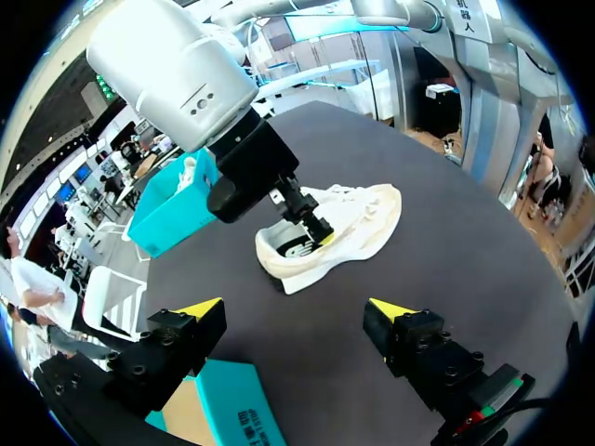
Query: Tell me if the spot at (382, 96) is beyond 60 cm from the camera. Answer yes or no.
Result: Yes.
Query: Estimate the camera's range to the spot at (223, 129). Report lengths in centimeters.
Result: 14.7 cm.
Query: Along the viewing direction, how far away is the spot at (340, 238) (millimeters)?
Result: 289 mm.
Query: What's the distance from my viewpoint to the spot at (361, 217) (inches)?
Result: 11.7 in.
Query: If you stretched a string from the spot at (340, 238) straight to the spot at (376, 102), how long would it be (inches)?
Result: 81.0 in.
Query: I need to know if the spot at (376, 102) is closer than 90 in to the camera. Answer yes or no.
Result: Yes.
